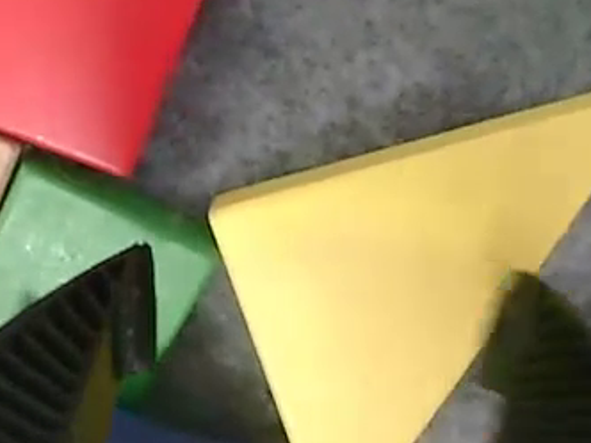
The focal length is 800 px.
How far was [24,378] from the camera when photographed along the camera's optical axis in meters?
0.095

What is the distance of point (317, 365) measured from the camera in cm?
14.0

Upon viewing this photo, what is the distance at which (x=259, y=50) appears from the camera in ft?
0.419

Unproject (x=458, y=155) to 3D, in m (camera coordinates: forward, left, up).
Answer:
(0.127, -0.025, 0.010)

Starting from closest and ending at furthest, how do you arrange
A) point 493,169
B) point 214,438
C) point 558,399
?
point 558,399, point 493,169, point 214,438

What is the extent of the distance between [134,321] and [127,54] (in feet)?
0.131

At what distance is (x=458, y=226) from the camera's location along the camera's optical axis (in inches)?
5.19

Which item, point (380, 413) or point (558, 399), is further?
point (380, 413)

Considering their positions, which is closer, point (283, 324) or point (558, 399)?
point (558, 399)

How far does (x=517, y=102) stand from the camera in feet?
0.433

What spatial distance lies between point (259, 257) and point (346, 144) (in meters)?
0.024

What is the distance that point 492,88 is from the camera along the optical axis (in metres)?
0.131

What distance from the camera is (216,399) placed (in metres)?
0.155

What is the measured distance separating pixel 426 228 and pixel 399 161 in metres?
0.012

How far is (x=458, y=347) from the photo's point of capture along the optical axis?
5.53 inches

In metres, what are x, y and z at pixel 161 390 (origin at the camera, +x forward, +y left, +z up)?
(0.154, 0.026, -0.032)

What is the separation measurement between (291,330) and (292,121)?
3.5 centimetres

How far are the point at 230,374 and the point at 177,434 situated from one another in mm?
14

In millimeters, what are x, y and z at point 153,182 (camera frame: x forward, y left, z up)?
(137, 24, 7)

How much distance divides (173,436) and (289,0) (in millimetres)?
80

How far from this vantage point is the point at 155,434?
0.147 m

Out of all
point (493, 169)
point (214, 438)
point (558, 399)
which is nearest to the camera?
point (558, 399)
